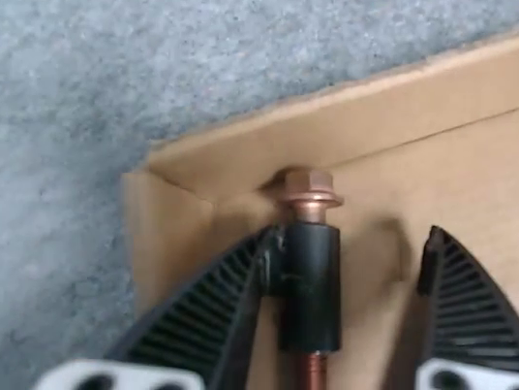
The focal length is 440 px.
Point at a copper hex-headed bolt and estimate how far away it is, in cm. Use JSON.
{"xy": [309, 186], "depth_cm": 12.3}
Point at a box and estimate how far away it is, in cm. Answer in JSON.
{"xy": [483, 142], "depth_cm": 13.9}
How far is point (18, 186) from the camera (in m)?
0.154
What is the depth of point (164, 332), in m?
0.084
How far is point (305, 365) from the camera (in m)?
0.114
